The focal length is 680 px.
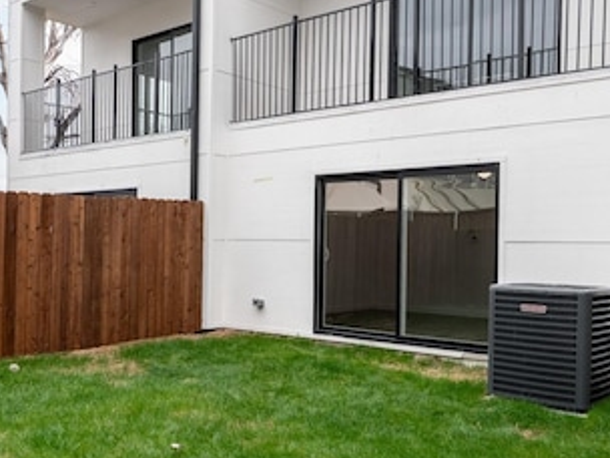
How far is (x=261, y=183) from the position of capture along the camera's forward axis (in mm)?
8176

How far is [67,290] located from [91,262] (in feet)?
1.31

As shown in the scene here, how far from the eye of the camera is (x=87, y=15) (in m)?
11.9

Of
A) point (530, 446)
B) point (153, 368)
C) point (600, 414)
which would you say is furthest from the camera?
point (153, 368)

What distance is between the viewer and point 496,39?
767 cm

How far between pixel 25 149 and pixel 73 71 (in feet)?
22.6

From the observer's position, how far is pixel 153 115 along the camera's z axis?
11.2 metres

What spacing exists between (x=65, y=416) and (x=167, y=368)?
68.1 inches

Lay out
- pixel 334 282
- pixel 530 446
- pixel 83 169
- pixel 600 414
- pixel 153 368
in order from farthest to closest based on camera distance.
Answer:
pixel 83 169, pixel 334 282, pixel 153 368, pixel 600 414, pixel 530 446

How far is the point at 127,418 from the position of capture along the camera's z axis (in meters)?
4.32

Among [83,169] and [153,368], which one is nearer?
[153,368]

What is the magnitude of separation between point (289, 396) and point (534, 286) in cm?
210

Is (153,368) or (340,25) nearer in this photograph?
(153,368)

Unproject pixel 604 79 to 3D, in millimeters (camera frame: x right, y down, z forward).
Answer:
(2443, -1213, 5718)

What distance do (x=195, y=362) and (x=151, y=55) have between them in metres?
6.74

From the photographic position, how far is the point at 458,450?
3.82 metres

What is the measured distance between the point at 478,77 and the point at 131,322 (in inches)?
187

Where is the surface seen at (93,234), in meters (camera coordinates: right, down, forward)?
(-2.25, 0.06, 7.07)

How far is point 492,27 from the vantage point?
7.72 meters

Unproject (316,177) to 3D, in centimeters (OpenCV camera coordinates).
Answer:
(11, -57, 768)

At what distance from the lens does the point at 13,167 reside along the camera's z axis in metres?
11.5

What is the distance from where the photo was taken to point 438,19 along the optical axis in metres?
8.15
